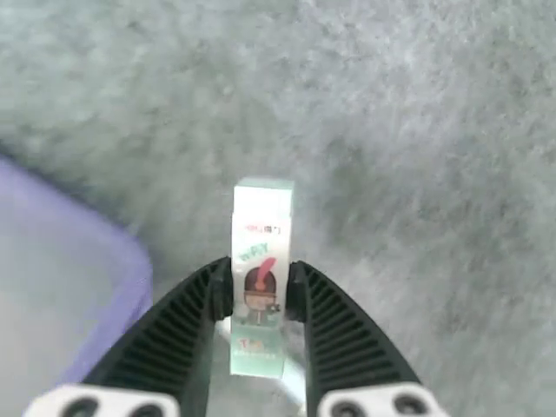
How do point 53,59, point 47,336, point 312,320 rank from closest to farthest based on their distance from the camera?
point 312,320, point 53,59, point 47,336

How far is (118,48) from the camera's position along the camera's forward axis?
17.1 centimetres

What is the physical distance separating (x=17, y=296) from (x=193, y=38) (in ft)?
0.482

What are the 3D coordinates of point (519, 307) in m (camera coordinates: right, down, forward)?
(0.122, 0.052, 0.205)

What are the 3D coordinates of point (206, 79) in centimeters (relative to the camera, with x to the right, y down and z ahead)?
(-3.6, -5.8, 17.6)

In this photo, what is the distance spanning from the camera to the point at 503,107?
0.613 feet

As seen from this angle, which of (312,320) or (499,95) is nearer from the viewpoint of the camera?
(312,320)

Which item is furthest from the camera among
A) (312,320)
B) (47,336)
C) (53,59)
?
(47,336)

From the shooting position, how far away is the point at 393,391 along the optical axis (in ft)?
0.250

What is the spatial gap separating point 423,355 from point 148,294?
14.3cm

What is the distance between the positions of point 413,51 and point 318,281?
4.78 inches

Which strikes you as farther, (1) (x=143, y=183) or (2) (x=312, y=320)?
(1) (x=143, y=183)

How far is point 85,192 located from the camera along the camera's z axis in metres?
0.181

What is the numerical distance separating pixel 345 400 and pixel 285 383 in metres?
0.135

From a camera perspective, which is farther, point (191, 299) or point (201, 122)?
point (201, 122)

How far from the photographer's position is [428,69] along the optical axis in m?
0.181

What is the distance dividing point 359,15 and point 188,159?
0.100m

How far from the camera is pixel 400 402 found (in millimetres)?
75

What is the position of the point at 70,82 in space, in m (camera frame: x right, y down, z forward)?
(-0.095, -0.055, 0.172)

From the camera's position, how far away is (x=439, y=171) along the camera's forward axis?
0.623 ft

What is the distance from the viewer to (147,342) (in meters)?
0.089

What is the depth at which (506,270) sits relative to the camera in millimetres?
201
